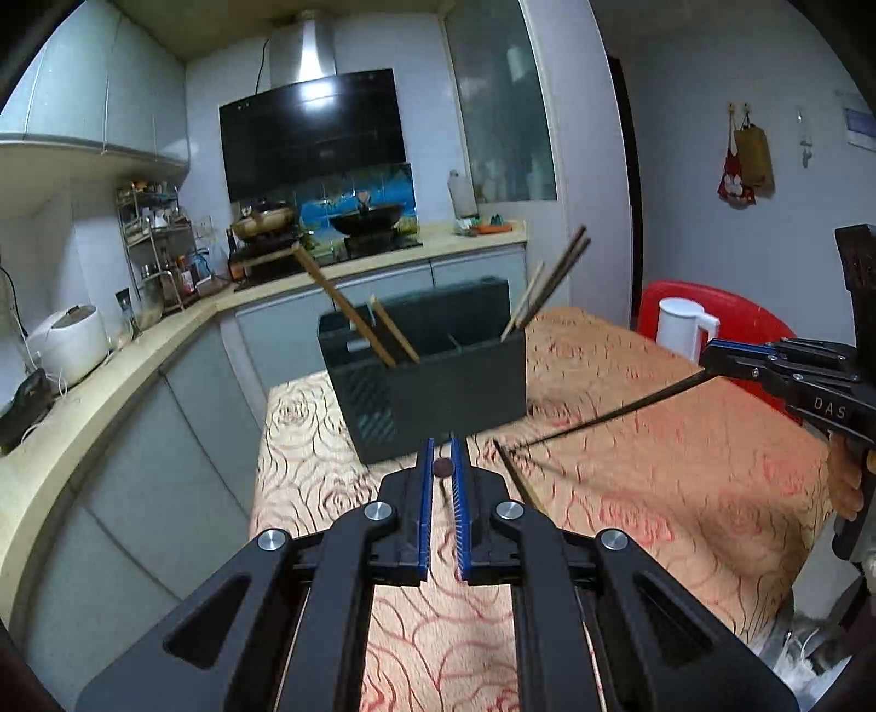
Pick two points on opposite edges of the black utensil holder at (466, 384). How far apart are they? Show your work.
Real size: about 20.6 cm
Opposite edges: (335, 393), (524, 336)
Size in the image = sqrt((524 - 335)^2 + (393 - 336)^2) = 197 px
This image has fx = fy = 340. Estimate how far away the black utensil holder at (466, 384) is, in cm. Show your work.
Depth = focal length * real size / size in the image = 340 * 20.6 / 197 = 35.6 cm
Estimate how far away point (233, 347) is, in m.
1.09
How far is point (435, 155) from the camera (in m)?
1.49
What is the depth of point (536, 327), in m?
0.64
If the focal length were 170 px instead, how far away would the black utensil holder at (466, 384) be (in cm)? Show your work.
Depth = focal length * real size / size in the image = 170 * 20.6 / 197 = 17.8 cm
